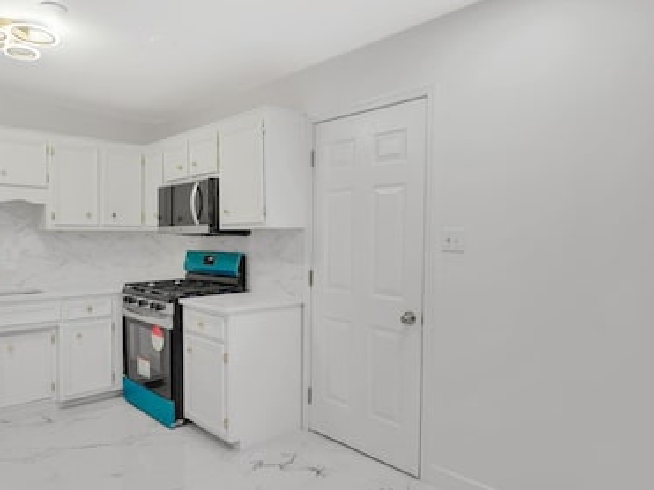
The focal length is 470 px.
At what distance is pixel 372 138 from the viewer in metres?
2.93

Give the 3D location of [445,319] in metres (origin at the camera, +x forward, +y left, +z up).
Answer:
(2.61, -0.60, -0.40)

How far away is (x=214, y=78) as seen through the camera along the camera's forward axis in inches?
137

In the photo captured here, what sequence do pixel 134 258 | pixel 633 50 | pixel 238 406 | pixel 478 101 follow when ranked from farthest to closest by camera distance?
pixel 134 258 > pixel 238 406 > pixel 478 101 > pixel 633 50

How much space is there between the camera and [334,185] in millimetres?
3149

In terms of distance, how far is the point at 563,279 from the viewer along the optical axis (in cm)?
224

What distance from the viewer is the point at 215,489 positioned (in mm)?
2459

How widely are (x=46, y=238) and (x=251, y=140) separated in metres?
2.18

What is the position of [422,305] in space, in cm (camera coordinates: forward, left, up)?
(271, -50, -34)

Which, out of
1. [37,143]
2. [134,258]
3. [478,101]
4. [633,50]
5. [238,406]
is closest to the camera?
[633,50]

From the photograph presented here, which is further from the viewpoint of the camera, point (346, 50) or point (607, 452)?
point (346, 50)

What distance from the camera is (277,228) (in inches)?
128

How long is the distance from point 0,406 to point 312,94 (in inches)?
125

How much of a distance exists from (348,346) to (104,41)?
242 cm

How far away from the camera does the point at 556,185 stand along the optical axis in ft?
7.41

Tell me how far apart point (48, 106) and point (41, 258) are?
4.38 feet

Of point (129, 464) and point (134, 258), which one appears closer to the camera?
point (129, 464)

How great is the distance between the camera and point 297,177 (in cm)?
323

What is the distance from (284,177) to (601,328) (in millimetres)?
1931

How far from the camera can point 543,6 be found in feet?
7.48

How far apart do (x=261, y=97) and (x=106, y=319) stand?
2216 mm

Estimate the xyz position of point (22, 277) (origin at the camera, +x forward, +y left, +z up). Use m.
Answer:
(3.74, 2.61, -0.28)

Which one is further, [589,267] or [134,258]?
[134,258]
